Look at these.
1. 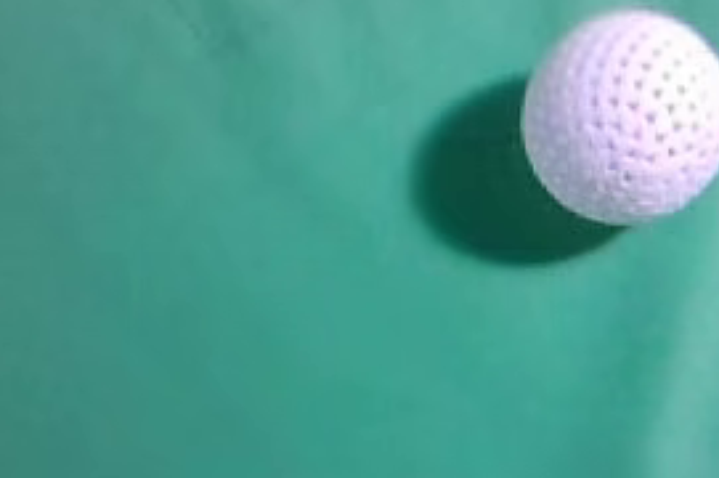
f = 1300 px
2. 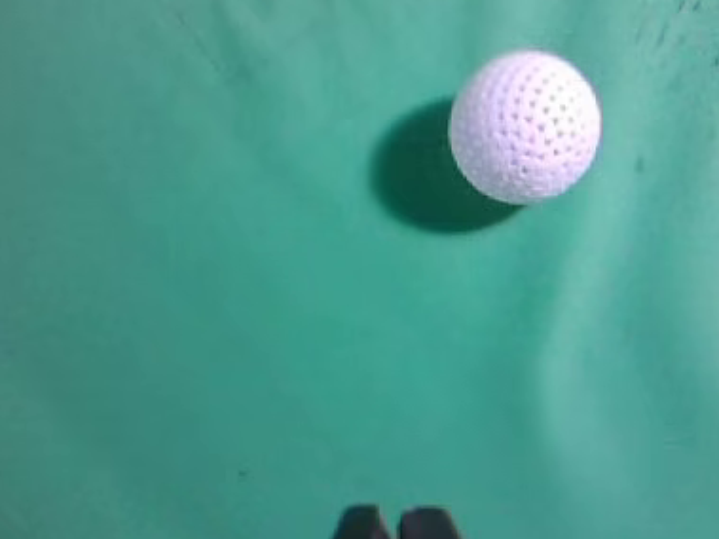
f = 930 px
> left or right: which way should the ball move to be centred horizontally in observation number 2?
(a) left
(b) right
a
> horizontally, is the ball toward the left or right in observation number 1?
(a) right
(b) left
a
